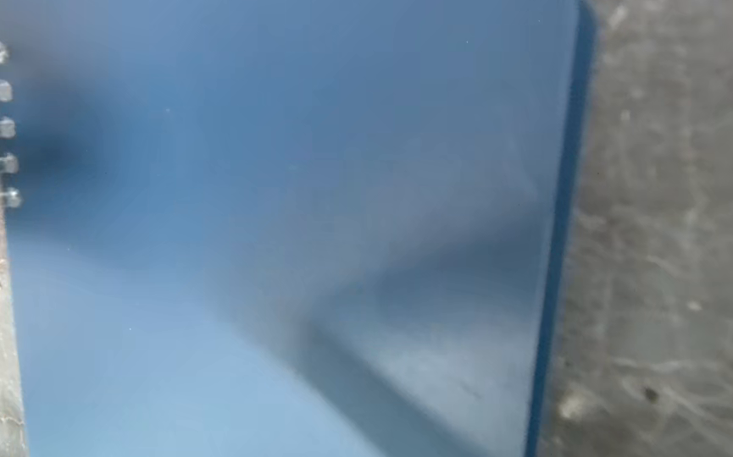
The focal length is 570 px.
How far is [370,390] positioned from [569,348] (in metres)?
0.036

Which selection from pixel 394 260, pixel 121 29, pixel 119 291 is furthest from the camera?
pixel 119 291

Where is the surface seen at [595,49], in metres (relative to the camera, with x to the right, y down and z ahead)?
(0.030, -0.023, 0.080)

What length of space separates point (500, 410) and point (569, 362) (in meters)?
0.013

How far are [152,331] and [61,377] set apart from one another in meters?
0.051

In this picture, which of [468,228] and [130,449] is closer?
[468,228]

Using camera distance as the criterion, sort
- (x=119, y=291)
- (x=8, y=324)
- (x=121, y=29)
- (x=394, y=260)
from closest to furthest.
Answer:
(x=394, y=260), (x=121, y=29), (x=119, y=291), (x=8, y=324)

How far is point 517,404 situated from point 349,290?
3.2 cm

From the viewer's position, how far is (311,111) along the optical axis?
0.100 metres

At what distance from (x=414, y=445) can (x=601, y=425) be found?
0.103 feet

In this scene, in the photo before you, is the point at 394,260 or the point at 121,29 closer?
the point at 394,260

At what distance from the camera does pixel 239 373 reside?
4.92 inches

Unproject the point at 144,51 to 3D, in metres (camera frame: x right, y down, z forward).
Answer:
(-0.049, -0.036, 0.117)

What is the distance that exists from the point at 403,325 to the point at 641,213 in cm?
4.0

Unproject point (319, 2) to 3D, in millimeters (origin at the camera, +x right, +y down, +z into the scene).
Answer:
(-8, -36, 94)

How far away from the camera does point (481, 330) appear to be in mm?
95

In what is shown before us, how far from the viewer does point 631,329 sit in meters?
0.087

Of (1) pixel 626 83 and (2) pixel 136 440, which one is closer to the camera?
(1) pixel 626 83

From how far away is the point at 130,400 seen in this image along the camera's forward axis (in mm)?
148

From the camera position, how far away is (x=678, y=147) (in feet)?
0.257

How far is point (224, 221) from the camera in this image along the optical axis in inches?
4.58

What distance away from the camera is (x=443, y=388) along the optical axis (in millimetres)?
101

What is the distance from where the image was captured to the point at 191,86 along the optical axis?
0.113 metres
